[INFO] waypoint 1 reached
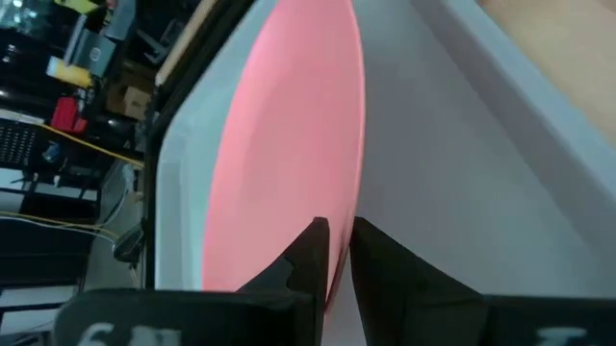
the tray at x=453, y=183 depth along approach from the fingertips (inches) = 1.6
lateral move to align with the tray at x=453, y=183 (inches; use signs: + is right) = +2.2
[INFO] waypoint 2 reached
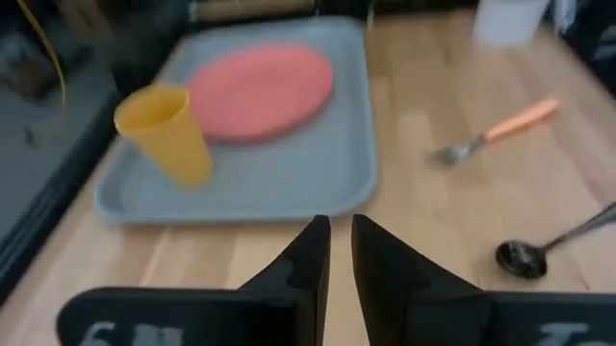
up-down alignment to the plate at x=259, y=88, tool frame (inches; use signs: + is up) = +0.6
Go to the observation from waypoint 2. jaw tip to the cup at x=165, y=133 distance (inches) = 10.8
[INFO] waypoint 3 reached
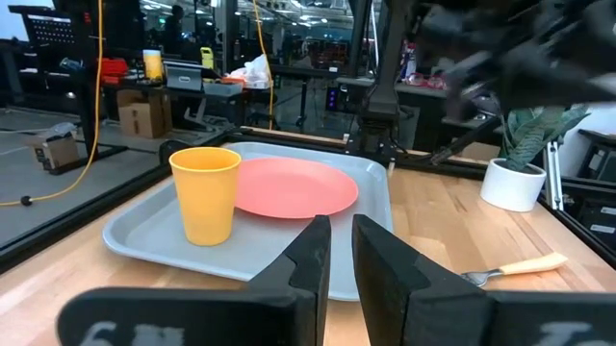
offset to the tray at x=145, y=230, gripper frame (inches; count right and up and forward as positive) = (-8.9, -5.9, +10.1)
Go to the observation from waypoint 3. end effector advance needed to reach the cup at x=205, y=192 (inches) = 9.0
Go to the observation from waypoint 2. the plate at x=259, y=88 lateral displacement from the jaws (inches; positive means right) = -3.7
